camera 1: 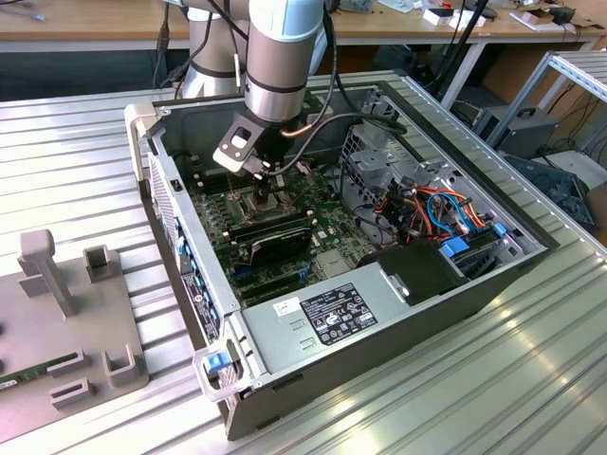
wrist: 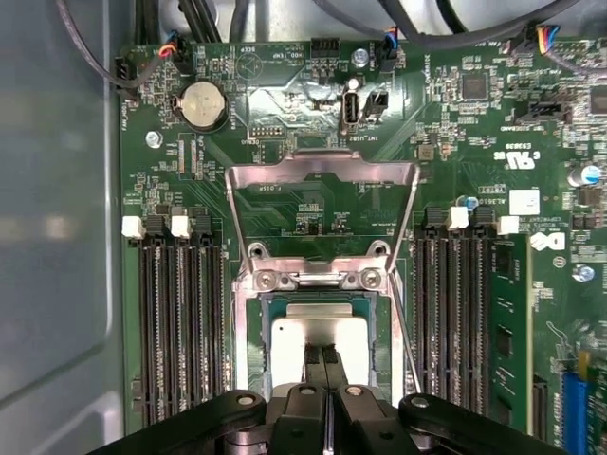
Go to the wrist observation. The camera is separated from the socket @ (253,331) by 6.8 in.
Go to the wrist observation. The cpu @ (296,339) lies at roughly 6.5 in from the camera.
